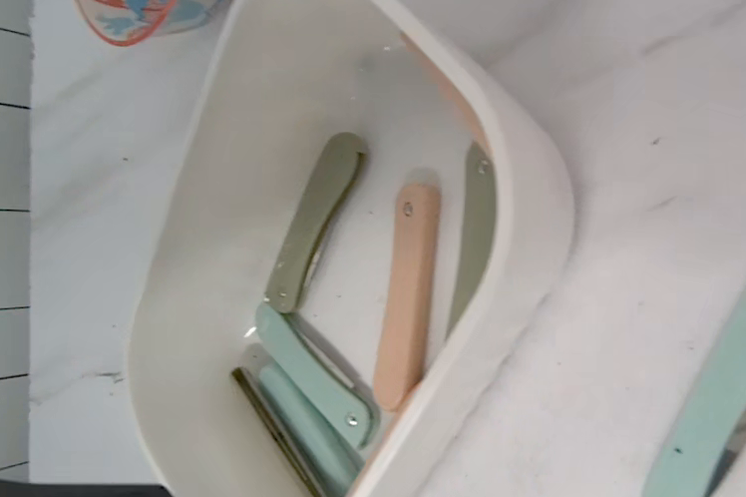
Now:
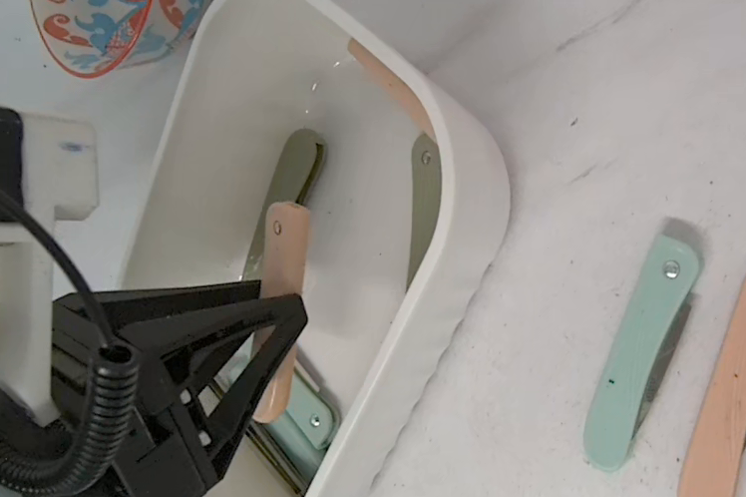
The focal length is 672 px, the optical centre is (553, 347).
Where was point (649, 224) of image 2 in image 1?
[738, 271]
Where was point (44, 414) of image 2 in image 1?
moved
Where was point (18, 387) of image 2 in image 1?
moved
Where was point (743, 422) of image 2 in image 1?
out of view
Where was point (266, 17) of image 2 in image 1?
out of view
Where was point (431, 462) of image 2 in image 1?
out of view
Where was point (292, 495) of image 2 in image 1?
out of view
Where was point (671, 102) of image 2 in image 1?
out of view
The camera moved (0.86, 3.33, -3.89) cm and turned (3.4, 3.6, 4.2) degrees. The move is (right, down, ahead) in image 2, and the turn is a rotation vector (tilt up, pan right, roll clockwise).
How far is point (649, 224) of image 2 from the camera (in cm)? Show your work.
Same point in image 1: (738, 271)
Lens distortion: small, but non-square pixels can throw off triangulation
Estimated depth ≈ 28.2 cm
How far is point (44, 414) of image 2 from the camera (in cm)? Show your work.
Same point in image 1: it moved, so can't triangulate
Estimated depth ≈ 22.2 cm
